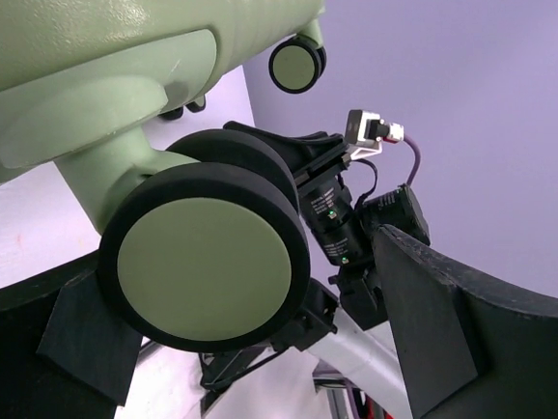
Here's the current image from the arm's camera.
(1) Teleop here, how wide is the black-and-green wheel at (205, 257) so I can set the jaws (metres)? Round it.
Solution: It measures about 0.05 m.
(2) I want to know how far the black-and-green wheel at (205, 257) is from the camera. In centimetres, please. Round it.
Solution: 10 cm from the camera.
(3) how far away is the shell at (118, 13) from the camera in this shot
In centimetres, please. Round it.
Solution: Estimated at 9 cm.
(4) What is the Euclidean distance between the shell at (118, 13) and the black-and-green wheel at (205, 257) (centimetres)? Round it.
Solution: 7 cm
